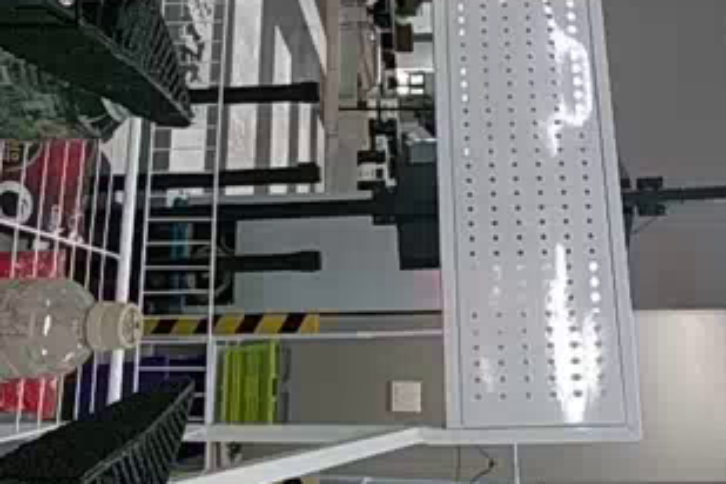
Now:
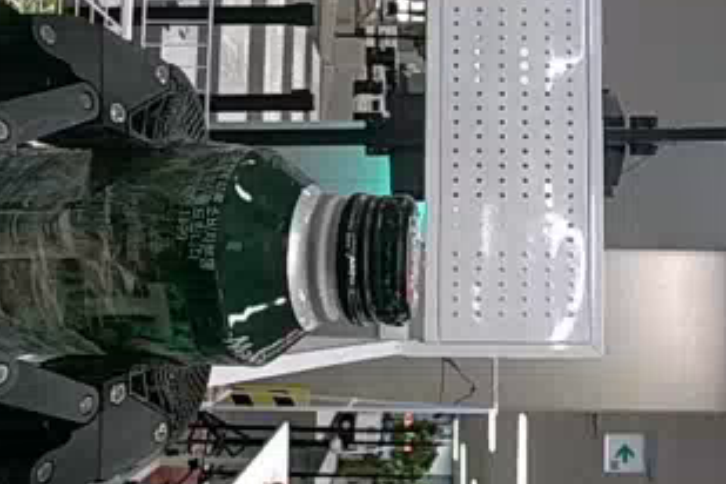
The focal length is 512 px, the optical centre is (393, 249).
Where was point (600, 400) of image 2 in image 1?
[626, 472]
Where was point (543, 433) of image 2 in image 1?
out of view
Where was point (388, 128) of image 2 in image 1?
[395, 197]
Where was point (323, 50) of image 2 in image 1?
[327, 123]
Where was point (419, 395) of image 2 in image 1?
[433, 473]
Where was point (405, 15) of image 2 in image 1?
[405, 88]
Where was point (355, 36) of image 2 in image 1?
[358, 109]
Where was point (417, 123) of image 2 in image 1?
[421, 190]
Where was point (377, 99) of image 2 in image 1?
[380, 168]
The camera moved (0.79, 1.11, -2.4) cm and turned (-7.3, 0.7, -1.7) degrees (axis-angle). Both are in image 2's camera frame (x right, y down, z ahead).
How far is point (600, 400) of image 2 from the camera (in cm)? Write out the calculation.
Same point in image 1: (626, 472)
Lens distortion: small
Corrected for the turn = (626, 472) rotated by (7.3, -0.7, 1.7) degrees = (603, 403)
Shift in x = 603 - 600 = 3 px, too small to triangulate
Estimated depth: about 209.2 cm
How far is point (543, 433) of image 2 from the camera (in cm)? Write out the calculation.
Same point in image 1: out of view, so can't triangulate
Estimated depth: about 314.1 cm
